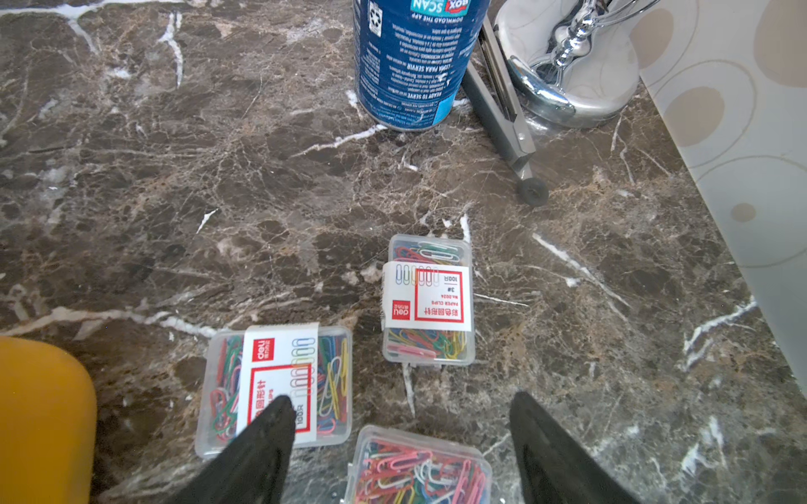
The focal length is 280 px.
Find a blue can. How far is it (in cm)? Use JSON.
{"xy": [413, 37], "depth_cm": 15.8}
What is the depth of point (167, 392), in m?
0.149
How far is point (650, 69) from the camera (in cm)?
35.3
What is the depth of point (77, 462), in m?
0.118
